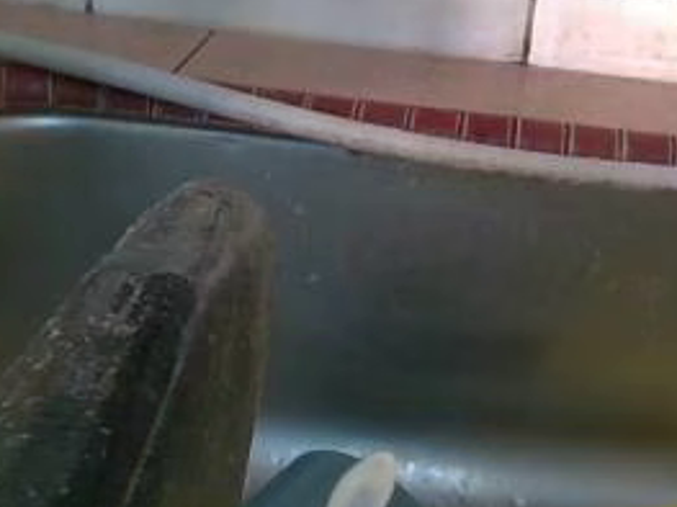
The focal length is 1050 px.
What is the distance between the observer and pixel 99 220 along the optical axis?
15.12 inches

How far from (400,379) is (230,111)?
121mm

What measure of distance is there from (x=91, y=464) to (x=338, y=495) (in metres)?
0.272

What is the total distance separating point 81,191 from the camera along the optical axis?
0.380 metres

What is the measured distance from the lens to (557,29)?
0.420 metres

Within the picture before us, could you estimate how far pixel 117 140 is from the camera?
1.228 feet

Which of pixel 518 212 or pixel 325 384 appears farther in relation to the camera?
pixel 325 384

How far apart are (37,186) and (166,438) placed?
326mm

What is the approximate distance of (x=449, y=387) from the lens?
40.0cm

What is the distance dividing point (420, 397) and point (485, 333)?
0.038 m

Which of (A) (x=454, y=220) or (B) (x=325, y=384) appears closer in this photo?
(A) (x=454, y=220)

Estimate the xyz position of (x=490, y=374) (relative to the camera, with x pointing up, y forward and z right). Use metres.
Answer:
(-0.046, 0.395, 0.058)

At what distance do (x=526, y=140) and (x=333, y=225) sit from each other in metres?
0.076

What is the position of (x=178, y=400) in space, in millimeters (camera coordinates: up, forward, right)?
(-9, 69, -10)

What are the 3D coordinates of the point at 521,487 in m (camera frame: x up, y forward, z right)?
(-0.090, 0.401, 0.070)

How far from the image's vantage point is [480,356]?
392 mm

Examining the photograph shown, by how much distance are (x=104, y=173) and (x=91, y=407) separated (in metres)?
0.323

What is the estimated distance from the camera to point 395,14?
1.401ft

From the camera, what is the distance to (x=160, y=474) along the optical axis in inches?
2.59

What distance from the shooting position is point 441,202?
1.198ft
